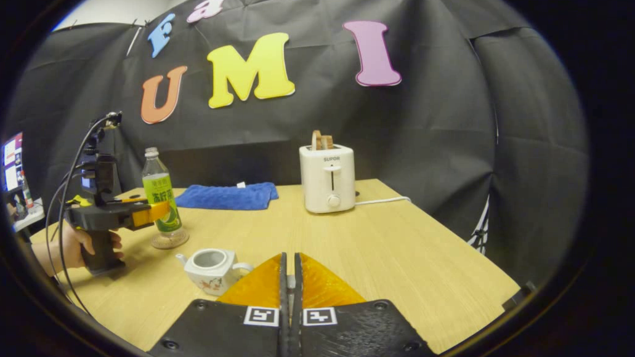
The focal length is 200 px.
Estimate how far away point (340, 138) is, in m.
0.670
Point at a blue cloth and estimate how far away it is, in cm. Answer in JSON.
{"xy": [206, 197], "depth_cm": 62.3}
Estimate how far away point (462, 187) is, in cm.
54.8
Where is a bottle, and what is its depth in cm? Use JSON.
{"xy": [156, 180], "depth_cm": 32.3}
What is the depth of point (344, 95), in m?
0.602
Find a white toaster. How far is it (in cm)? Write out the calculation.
Location: (326, 164)
Endpoints: (301, 180), (354, 177)
Size in pixels = √((354 − 301)² + (180 − 177)²) = 53 px
True size ≈ 12.6 cm
Distance from the camera = focal length × true size ÷ size in pixels = 200 × 12.6 ÷ 53 = 47.5 cm
